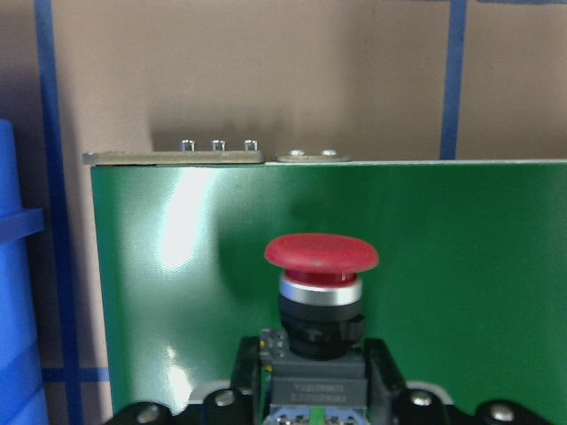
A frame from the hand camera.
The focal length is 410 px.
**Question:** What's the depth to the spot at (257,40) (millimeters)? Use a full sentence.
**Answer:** In this image, the depth of the spot at (257,40) is roughly 240 millimeters.

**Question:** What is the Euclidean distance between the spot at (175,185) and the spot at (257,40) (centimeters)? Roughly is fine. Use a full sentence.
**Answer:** As the crow flies, the spot at (175,185) to the spot at (257,40) is 11 centimeters.

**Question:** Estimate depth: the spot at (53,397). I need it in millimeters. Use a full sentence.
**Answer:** The distance between the lens and the spot at (53,397) is 272 millimeters.

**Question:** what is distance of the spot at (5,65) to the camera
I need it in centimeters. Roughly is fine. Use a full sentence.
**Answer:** Seen from the camera, the spot at (5,65) lies at a depth of 24 centimeters.

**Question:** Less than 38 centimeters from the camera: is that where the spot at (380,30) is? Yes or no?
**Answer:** Yes.

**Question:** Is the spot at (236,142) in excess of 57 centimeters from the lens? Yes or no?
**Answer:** No.

